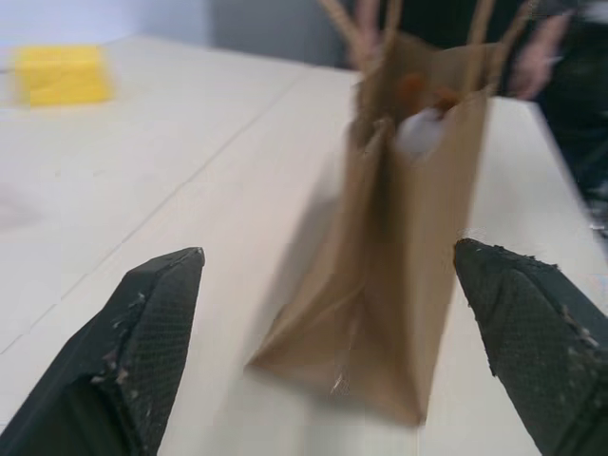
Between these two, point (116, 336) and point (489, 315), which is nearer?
point (116, 336)

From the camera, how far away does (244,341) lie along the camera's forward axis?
0.727 ft

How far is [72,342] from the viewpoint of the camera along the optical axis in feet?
0.208

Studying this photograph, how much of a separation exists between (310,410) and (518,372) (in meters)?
0.141

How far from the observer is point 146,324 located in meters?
0.066

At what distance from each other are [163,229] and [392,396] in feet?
0.686

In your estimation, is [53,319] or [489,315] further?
[53,319]

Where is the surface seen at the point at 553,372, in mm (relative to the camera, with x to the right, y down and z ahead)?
(44, 25, 65)

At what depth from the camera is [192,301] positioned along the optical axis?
93 millimetres

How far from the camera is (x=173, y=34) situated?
2.753ft

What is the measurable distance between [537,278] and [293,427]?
15.4cm

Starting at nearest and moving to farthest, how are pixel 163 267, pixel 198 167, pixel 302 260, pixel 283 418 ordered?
pixel 163 267, pixel 283 418, pixel 302 260, pixel 198 167

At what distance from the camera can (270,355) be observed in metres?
0.210

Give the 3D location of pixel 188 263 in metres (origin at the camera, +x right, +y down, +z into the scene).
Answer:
(-0.028, 0.008, 0.090)

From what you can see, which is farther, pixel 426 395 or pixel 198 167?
pixel 198 167

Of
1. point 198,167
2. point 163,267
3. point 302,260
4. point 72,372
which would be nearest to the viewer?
point 72,372

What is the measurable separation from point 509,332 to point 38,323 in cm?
25.0

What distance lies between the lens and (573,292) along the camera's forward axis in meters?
0.068

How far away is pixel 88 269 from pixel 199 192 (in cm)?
11.8

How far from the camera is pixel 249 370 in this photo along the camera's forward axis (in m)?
0.207

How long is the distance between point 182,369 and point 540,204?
40.3cm

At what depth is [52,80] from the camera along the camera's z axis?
0.447m

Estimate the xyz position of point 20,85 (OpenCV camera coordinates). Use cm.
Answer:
(-33.4, -17.0, 43.8)
